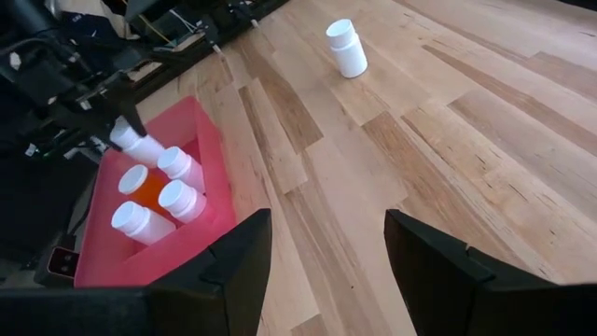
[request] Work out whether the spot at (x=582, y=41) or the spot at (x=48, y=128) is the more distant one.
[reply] spot at (x=48, y=128)
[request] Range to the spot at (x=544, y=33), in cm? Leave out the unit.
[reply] 33.8
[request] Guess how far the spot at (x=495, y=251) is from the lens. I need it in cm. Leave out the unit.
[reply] 24.0
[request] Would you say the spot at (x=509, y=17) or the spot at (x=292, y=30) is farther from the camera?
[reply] spot at (x=292, y=30)
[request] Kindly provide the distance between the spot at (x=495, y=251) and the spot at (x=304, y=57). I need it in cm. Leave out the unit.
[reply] 41.6
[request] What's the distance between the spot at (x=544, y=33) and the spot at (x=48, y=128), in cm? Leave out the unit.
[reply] 60.9
